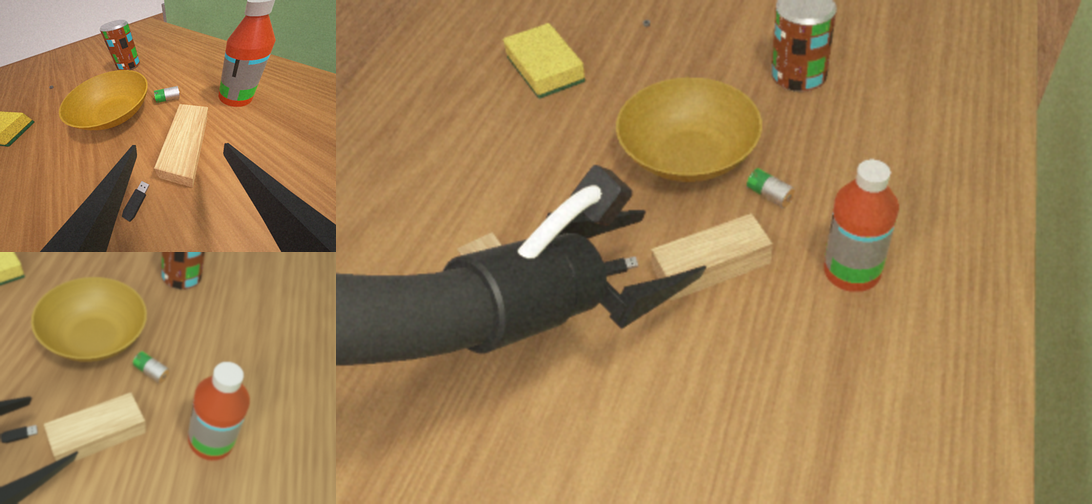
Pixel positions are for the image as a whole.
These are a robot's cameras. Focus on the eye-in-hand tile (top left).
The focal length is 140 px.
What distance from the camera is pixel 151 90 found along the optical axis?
13.07 inches

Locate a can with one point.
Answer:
(120, 44)

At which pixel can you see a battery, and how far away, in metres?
(166, 94), 0.280 metres

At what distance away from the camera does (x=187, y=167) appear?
0.163 metres

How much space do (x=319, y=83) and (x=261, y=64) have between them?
168 mm

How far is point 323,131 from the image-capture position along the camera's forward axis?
0.204 m

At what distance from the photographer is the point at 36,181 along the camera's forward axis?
0.221 m

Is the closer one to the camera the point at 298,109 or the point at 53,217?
the point at 53,217

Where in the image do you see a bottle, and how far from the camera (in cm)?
(247, 54), 18.9 cm

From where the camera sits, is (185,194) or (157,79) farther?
(157,79)

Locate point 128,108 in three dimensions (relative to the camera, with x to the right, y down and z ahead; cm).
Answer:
(-8.6, -3.9, 29.8)

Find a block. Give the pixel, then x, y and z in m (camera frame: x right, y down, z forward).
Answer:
[182, 145], at (0.020, 0.026, 0.182)

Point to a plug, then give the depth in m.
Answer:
[135, 201], 0.174 m

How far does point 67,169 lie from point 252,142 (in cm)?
29.3

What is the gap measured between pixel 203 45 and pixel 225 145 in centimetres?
42.9

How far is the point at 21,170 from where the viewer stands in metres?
0.240

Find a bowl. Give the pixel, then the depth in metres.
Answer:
(104,100), 0.325 metres

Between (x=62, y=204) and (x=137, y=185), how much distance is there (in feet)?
0.349

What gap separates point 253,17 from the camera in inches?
6.80

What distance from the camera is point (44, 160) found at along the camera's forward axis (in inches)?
9.69

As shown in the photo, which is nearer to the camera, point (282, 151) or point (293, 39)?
point (282, 151)

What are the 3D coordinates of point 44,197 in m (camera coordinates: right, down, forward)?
(-0.179, 0.104, 0.202)

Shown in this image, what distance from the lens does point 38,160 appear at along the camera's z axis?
249mm
